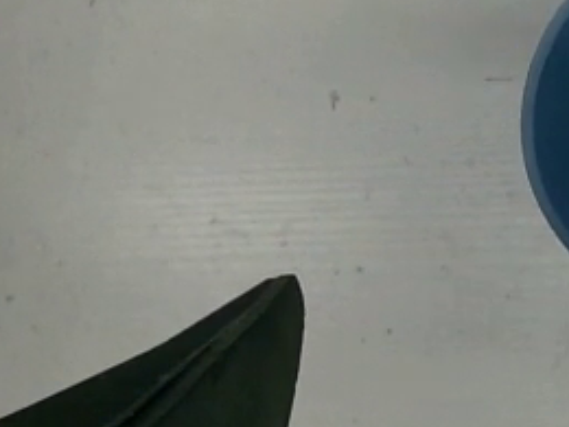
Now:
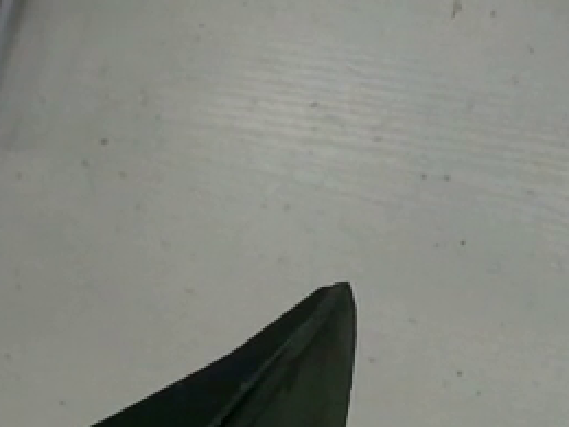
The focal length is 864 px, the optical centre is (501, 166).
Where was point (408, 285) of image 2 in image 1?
[342, 386]
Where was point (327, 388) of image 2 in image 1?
on the gripper
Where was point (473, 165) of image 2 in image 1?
[383, 252]
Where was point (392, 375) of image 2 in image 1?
out of view
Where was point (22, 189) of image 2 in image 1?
out of view
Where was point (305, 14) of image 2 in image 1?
[186, 133]
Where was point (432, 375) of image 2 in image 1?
out of view
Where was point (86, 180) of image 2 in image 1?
out of view
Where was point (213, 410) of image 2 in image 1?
on the gripper
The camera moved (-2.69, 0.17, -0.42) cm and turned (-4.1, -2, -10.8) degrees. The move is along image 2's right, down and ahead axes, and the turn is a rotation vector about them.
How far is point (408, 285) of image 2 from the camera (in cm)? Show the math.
Match in image 1: (342, 386)
Lens distortion: small
Without the rotation = (342, 386) rotated by (4.1, 2, 10.8) degrees = (343, 290)
Disparity in x = 343 - 408 = -65 px
Pixels from centre = 343 - 501 = -158 px
Depth = (focal length * move right - pixels from centre * move ahead) / disparity = (864 * (-2.69) - (-158) * (-0.42)) / (-65) = (-2324.16 - 66.36) / (-65) = -2390.52 / (-65) = 36.8 cm
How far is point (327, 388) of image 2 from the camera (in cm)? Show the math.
Match in image 1: it moves with the camera, so can't triangulate
Estimated depth ≈ 12.2 cm
